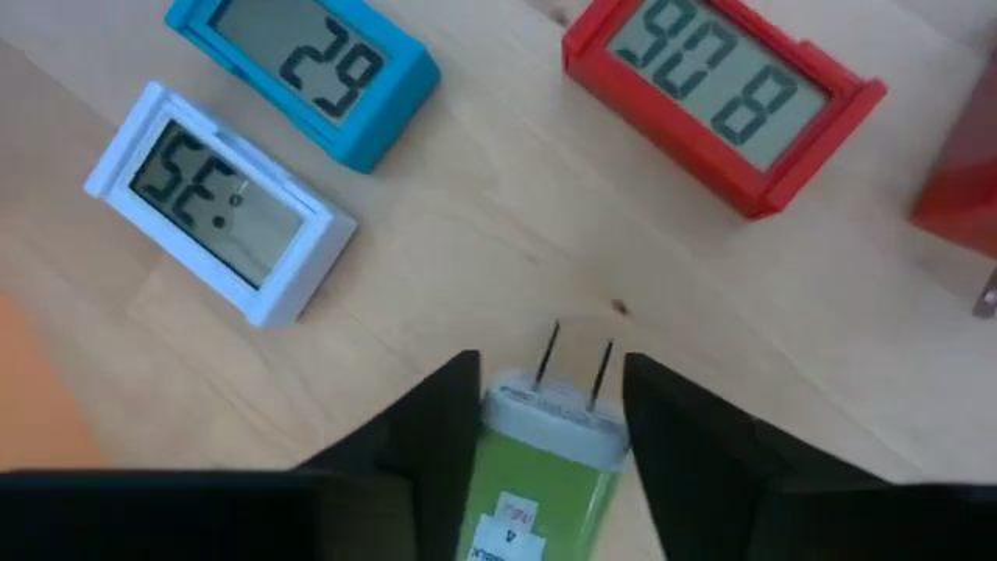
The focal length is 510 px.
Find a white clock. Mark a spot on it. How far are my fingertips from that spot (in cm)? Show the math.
Where the fingertips would meet: pixel (550, 374), depth ≈ 11.0 cm
White clock: pixel (218, 203), depth ≈ 13.0 cm
Forward = object depth − fingertip depth = 13.0 − 11.0 = 2.0 cm
Right of the fingertips ≈ -8.4 cm
Down from the fingertips ≈ -4.0 cm
Total distance = √(forward² + right² + down²) = √(2.0² + (-8.4)² + (-4.0)²) = 9.5 cm
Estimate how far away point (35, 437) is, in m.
0.152
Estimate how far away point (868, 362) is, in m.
0.120
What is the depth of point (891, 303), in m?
0.120
